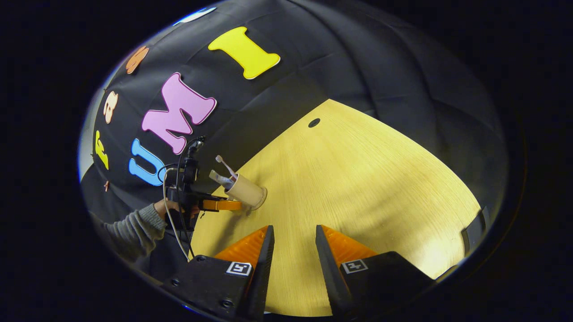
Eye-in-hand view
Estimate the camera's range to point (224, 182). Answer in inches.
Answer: Somewhere near 15 in.
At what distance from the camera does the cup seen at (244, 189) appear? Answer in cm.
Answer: Maybe 38 cm.
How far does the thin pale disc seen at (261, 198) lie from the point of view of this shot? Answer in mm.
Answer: About 414 mm from the camera.
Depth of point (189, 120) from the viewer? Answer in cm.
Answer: 50 cm from the camera.
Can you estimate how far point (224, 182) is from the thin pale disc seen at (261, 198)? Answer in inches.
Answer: Approximately 5 in.
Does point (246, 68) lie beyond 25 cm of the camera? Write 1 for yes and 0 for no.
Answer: 1
